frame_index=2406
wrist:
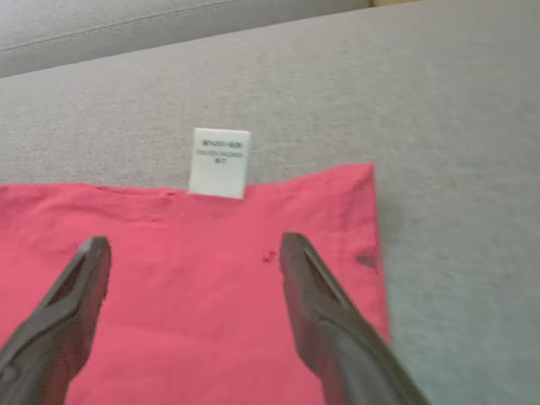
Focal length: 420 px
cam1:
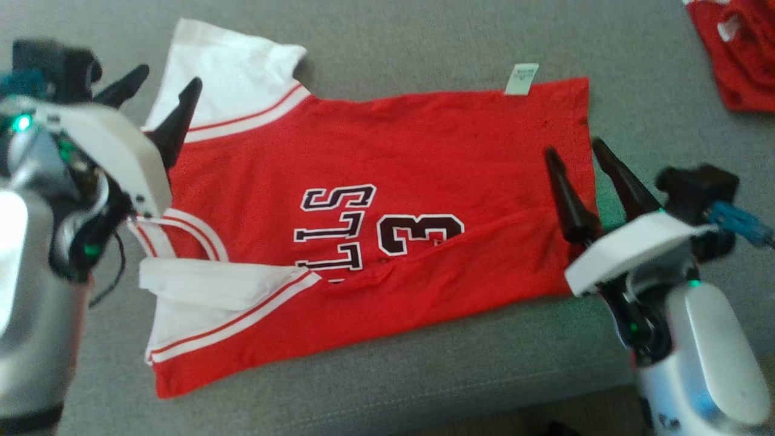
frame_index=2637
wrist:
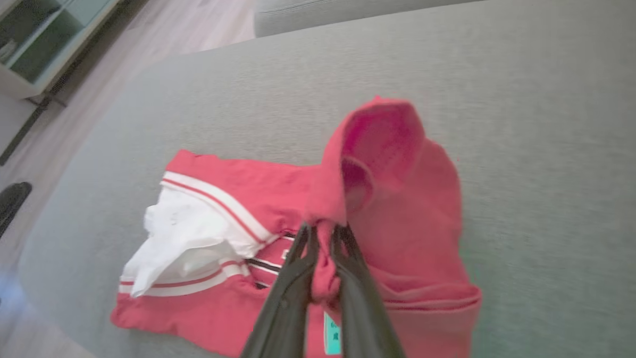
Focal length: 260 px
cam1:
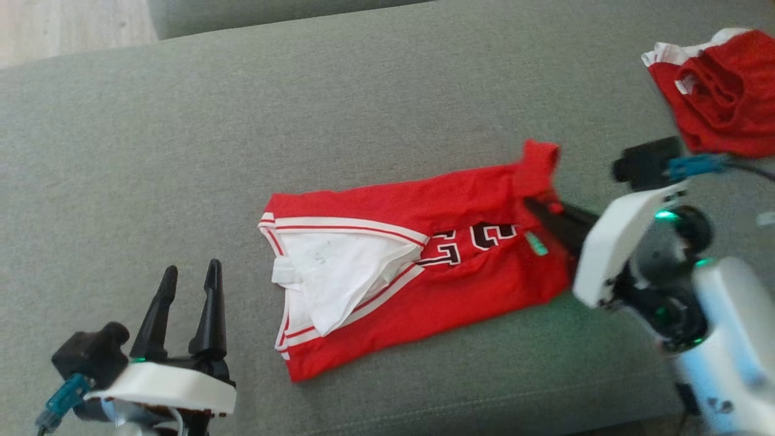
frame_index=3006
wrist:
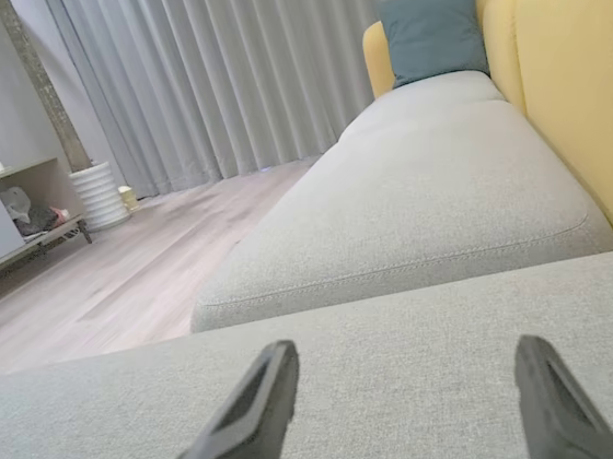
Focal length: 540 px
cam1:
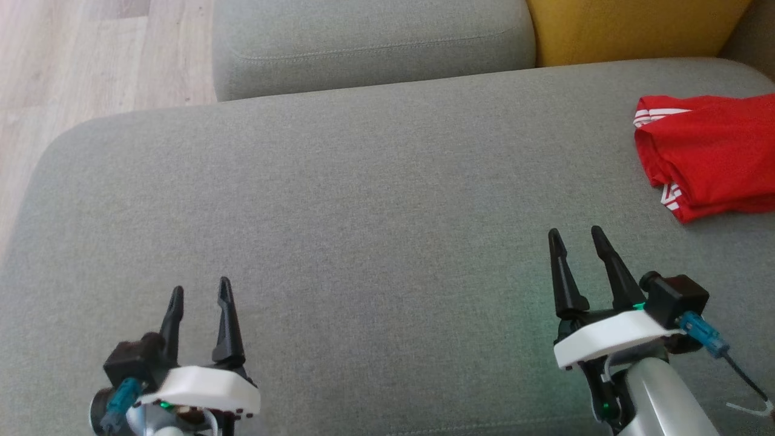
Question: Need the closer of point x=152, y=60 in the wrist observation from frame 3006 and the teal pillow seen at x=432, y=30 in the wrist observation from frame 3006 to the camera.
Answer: The teal pillow seen at x=432, y=30 in the wrist observation from frame 3006.

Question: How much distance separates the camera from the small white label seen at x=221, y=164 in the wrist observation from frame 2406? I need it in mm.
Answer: 208 mm.

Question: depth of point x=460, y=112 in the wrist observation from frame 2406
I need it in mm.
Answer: 242 mm.

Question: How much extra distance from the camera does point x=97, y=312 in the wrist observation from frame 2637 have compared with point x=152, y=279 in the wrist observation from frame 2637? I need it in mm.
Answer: 67 mm.

